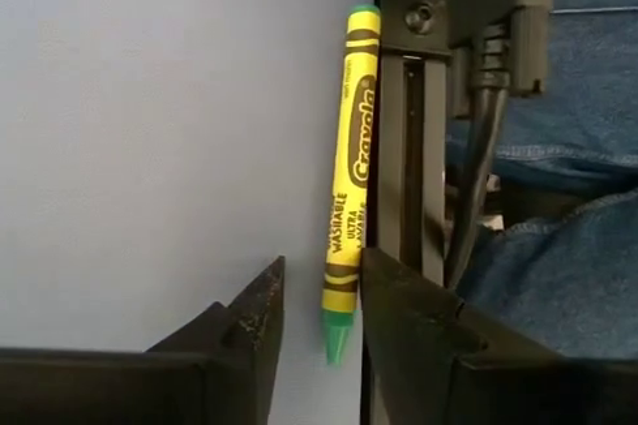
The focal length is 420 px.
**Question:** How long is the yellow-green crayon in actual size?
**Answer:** 90mm

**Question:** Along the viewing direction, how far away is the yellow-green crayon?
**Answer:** 104mm

